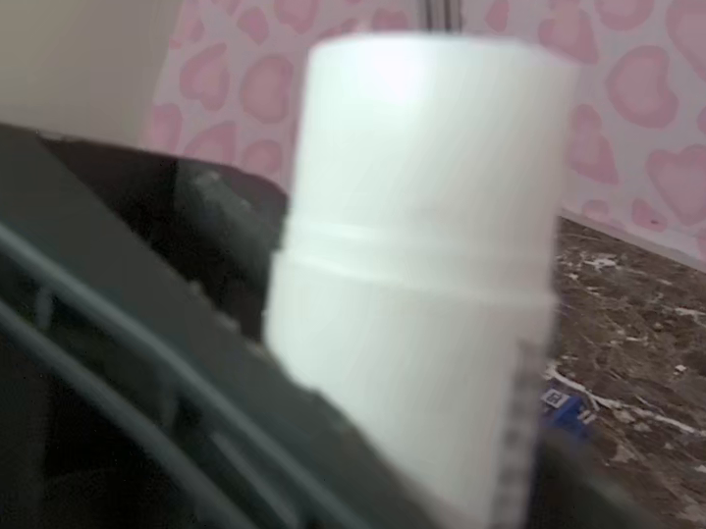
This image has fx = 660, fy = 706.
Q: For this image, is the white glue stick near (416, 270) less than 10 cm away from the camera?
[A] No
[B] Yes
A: B
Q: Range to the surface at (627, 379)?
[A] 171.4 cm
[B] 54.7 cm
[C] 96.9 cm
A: B
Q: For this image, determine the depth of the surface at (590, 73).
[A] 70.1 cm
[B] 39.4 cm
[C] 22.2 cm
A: A
